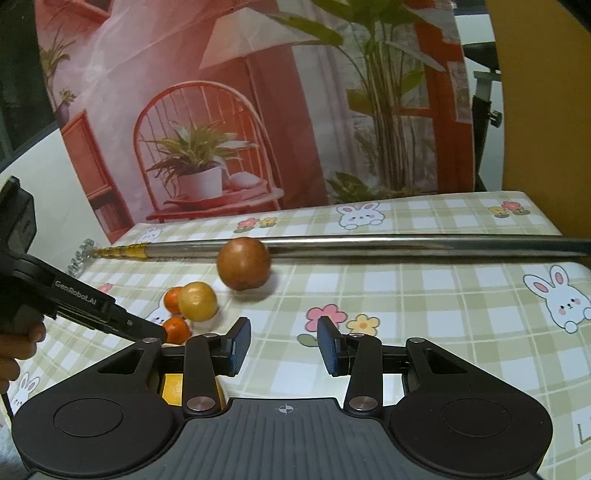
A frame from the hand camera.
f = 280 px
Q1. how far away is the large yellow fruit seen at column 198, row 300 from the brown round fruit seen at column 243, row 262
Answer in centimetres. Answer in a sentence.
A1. The large yellow fruit seen at column 198, row 300 lies at a distance from the brown round fruit seen at column 243, row 262 of about 6.7 cm.

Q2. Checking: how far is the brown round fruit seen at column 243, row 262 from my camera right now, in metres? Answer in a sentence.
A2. Looking through the camera, the brown round fruit seen at column 243, row 262 is about 0.313 m away.

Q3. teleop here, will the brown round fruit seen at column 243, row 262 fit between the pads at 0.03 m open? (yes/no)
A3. No

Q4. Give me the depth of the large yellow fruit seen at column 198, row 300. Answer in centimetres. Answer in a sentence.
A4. The z-distance from the camera to the large yellow fruit seen at column 198, row 300 is 29.4 cm.

